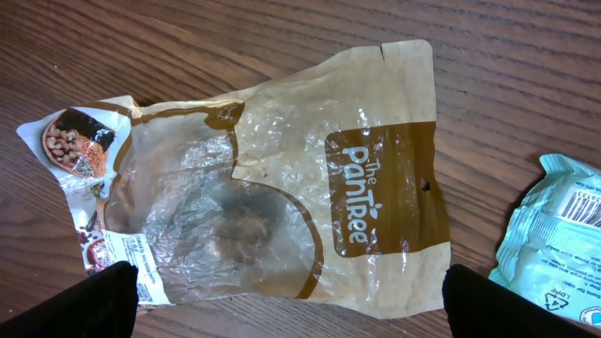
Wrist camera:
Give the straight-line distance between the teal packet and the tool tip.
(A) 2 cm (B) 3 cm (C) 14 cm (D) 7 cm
(C) 14 cm
